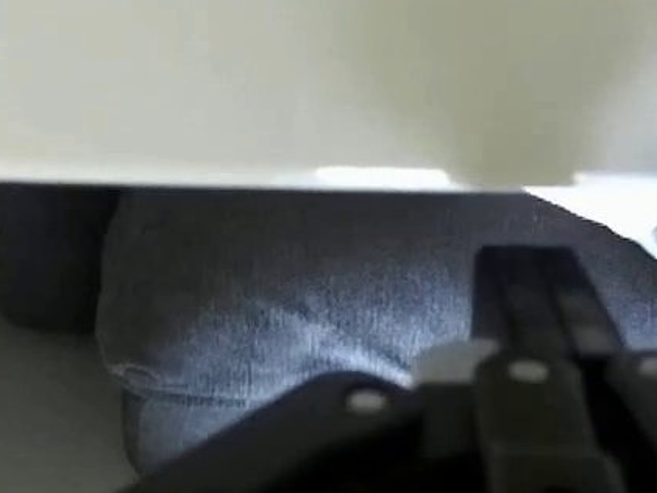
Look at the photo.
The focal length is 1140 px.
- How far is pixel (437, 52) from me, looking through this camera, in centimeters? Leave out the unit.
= 13.0
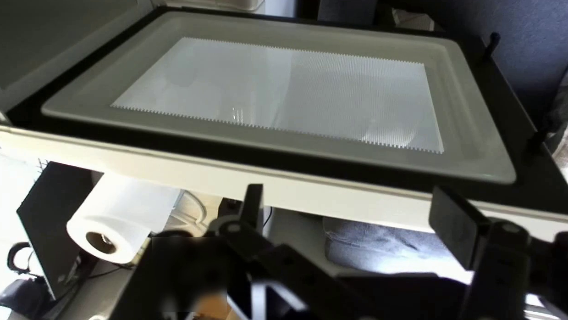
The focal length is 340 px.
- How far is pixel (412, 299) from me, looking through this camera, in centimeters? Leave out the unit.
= 8.6
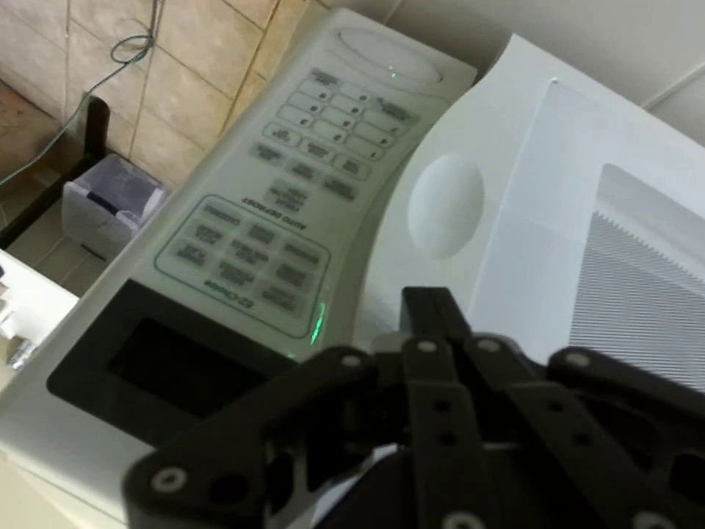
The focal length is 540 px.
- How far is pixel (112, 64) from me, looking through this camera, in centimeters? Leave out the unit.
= 184.8
